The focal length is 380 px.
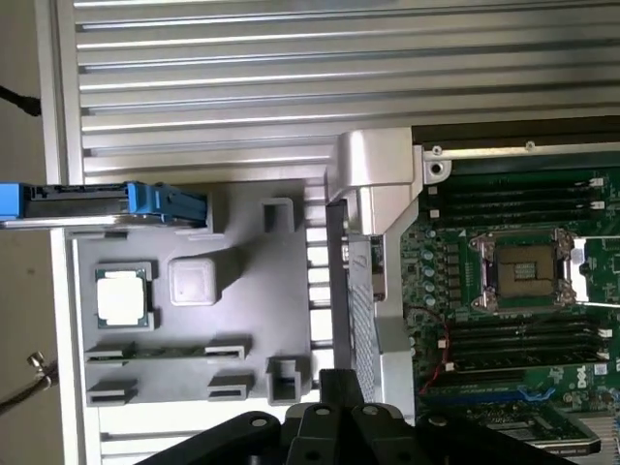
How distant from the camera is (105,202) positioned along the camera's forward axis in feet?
0.699

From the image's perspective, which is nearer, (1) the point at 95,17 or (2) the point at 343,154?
(2) the point at 343,154

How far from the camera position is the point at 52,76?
1.191 ft

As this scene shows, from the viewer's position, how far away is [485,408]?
33.3cm

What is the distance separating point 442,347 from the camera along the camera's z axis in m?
0.334

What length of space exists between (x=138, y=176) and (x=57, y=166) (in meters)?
0.079

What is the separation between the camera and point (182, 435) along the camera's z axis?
0.370 m

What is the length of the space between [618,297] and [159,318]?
1.425ft

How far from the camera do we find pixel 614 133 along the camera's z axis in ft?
0.647

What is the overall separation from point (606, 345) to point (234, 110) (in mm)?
417

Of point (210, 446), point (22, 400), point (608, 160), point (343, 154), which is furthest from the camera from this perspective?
point (22, 400)

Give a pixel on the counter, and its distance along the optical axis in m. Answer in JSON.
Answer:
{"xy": [241, 78], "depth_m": 0.365}

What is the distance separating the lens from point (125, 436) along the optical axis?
0.370 metres

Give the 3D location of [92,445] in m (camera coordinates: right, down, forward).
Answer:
(-0.212, 0.204, 0.369)

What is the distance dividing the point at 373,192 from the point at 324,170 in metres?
0.173

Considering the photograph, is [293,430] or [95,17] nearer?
[293,430]

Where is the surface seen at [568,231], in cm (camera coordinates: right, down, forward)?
(24.1, -0.6, 35.2)

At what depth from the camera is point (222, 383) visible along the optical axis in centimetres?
34.8
